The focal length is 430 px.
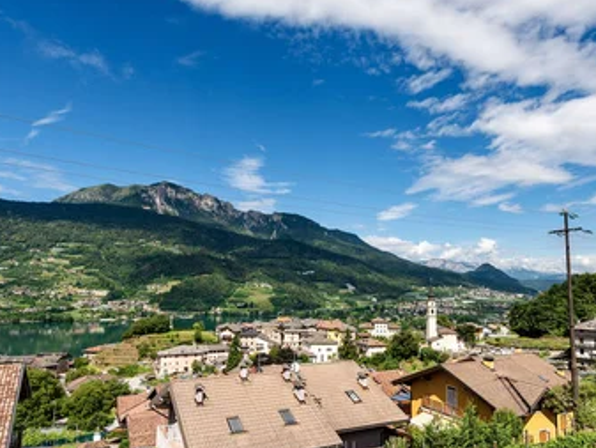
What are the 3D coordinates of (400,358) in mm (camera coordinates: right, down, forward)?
(15577, 20890, 63705)

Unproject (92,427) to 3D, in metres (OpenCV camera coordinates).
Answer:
(-25.44, 25.53, 50.63)

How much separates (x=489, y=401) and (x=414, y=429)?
429cm

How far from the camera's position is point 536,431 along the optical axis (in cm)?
2266

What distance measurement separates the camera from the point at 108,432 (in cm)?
4628

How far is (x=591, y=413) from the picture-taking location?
65.0ft

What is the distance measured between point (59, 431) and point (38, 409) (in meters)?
4.19

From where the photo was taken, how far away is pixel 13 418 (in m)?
14.0

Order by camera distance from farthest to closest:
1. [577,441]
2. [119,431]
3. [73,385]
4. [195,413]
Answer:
[73,385]
[119,431]
[195,413]
[577,441]

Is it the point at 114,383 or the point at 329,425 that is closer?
the point at 329,425

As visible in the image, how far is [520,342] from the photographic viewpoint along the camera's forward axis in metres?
66.7

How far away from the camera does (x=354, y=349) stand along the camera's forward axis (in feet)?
247

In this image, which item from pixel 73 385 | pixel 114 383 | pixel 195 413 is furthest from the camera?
pixel 73 385

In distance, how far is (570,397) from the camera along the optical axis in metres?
22.3

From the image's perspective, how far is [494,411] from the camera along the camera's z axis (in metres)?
21.8

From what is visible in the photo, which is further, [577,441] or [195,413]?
[195,413]

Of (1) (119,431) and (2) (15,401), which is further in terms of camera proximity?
(1) (119,431)

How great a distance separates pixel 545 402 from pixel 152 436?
29816 mm

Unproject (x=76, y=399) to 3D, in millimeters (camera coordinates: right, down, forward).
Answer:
(-28807, 23151, 53492)

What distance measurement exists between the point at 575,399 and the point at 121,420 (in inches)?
1840

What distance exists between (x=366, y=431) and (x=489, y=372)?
28.8 ft

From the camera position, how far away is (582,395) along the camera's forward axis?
2298cm

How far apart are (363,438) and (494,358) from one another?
1341 centimetres
